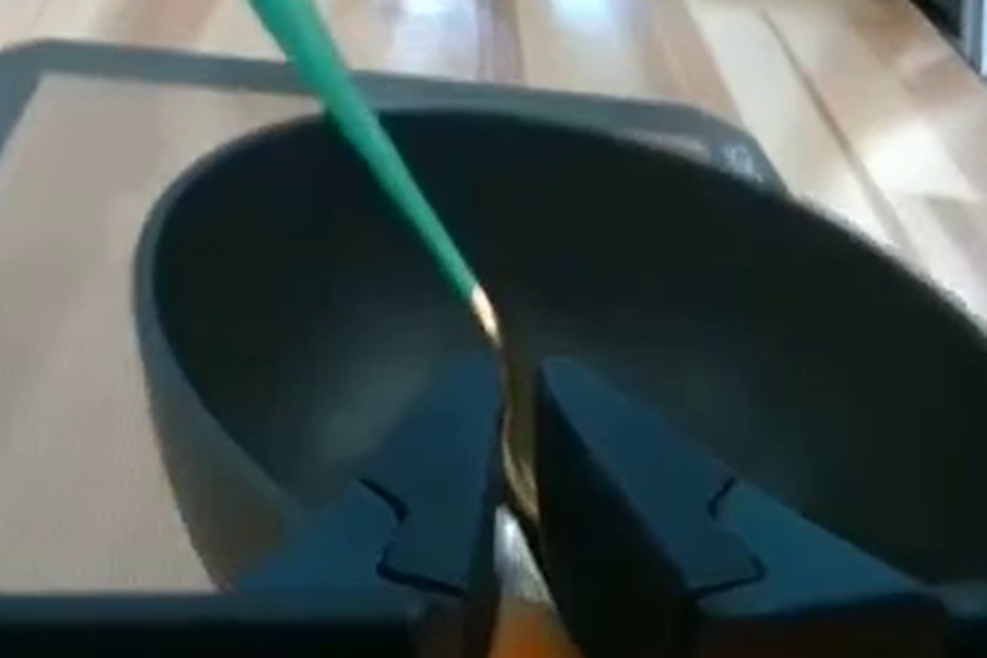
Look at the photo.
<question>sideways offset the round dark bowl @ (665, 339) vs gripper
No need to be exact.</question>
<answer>From here, 4 centimeters to the right.</answer>
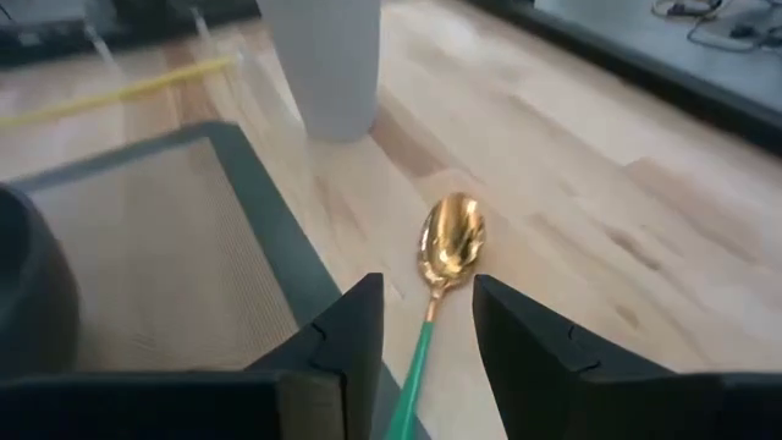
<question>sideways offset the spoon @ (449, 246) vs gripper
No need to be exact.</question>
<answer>From here, 2 centimeters to the right.</answer>
